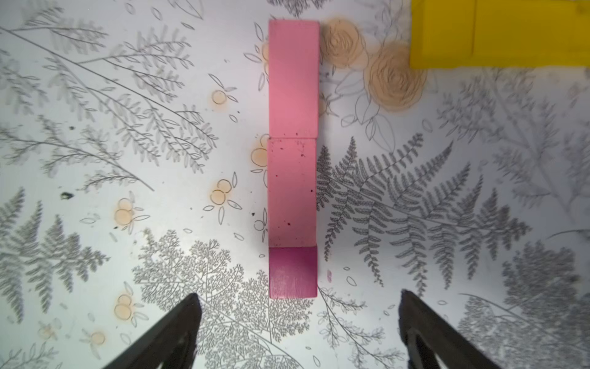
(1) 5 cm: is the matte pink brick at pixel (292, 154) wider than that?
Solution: no
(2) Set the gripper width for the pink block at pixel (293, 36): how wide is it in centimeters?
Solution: Approximately 2.7 cm.
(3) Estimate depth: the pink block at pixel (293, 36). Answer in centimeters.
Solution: I'd say 11.6 cm.
